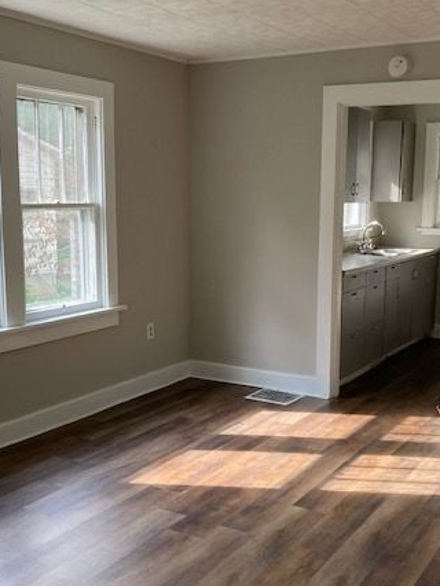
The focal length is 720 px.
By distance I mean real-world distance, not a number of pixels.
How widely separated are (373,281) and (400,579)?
129 inches

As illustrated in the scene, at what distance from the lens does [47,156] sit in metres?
4.33

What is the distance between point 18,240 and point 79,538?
1.76m

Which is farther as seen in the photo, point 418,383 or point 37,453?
point 418,383

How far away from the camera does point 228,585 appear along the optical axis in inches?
105

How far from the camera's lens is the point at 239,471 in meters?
3.76

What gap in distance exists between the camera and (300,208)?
5.06 m

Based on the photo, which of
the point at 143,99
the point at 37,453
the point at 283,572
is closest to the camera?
the point at 283,572

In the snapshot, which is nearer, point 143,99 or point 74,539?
point 74,539

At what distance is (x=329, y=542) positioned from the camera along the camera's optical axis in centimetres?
299

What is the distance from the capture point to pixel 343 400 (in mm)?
5025

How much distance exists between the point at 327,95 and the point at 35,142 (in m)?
1.94

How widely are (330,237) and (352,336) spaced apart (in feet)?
2.90

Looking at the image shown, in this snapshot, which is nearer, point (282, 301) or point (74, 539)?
point (74, 539)

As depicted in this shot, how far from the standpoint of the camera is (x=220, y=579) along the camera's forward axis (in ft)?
8.88

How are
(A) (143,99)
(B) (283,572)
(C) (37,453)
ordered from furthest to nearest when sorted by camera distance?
1. (A) (143,99)
2. (C) (37,453)
3. (B) (283,572)

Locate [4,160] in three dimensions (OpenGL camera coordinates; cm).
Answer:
(-116, 72, -394)

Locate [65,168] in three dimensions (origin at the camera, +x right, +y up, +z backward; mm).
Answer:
(-947, 761, -4455)

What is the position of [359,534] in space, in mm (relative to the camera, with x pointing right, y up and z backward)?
(603, -1043, -3069)

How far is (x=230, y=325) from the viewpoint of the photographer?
5.47 meters

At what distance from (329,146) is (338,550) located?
2834mm

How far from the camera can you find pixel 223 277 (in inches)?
214

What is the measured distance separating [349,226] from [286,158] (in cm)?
201
